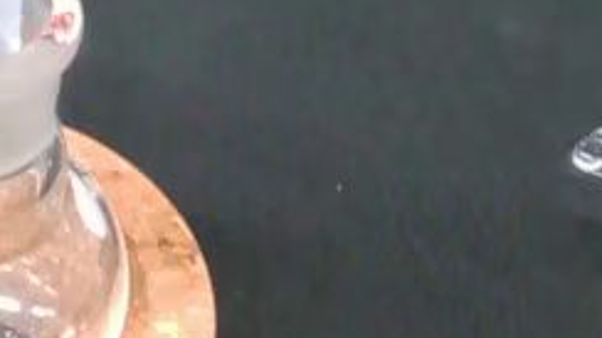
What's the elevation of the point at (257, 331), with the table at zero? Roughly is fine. ~0 inches
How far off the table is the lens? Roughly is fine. ~9 inches
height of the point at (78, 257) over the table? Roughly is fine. ~2 inches
